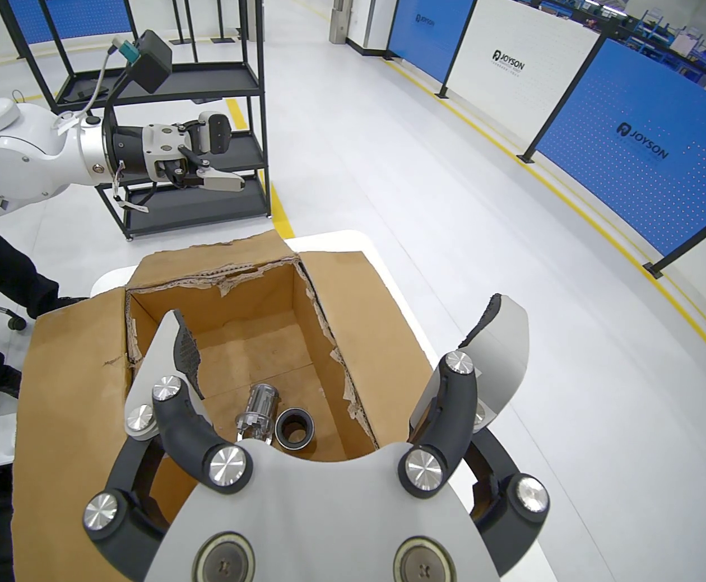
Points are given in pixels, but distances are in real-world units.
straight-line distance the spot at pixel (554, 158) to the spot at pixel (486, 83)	1.10m
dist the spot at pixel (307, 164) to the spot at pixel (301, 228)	0.65m
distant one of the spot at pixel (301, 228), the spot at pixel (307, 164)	the spot at pixel (307, 164)
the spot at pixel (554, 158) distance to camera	2.38m
